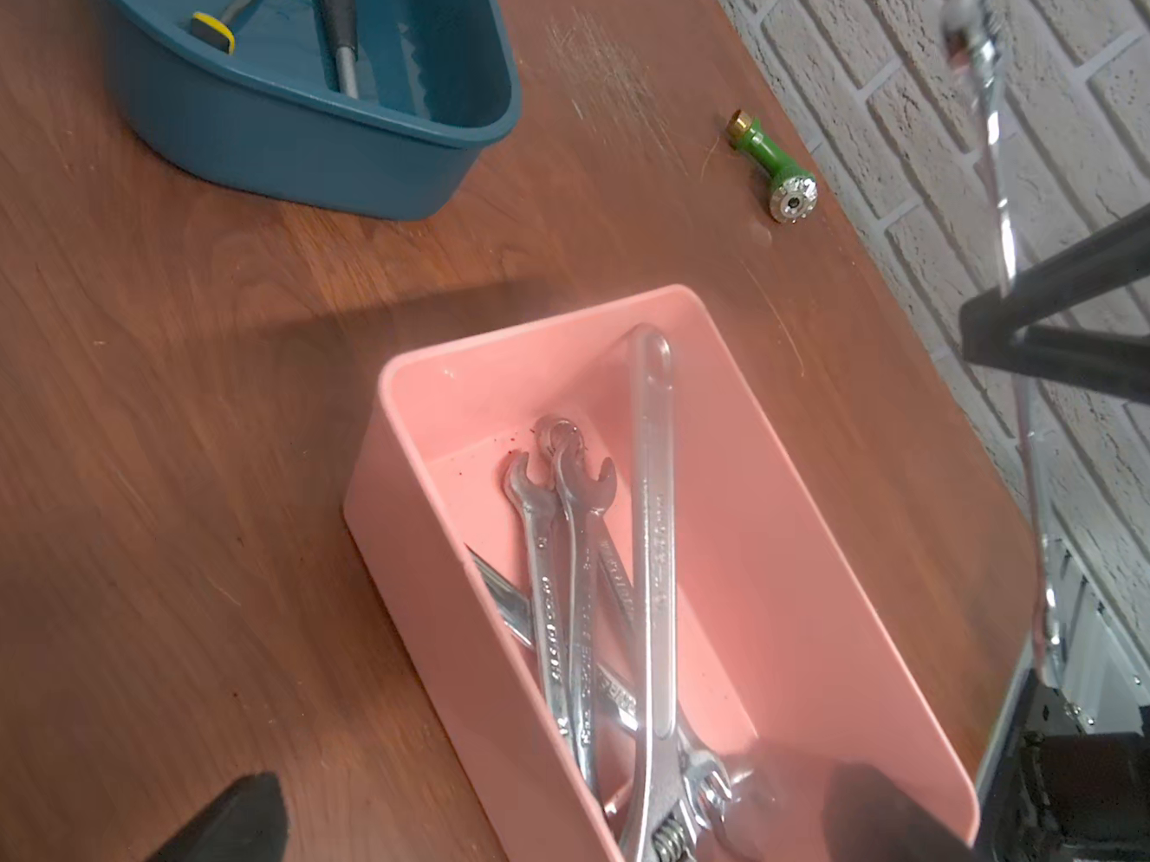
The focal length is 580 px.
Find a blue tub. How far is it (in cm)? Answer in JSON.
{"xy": [247, 115], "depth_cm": 20.8}
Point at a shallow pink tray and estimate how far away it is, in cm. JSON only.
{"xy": [795, 678], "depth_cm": 26.3}
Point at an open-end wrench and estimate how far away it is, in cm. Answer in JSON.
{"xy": [536, 502], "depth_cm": 25.7}
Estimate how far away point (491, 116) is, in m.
0.268
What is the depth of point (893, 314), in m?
0.580
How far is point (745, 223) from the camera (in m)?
0.474
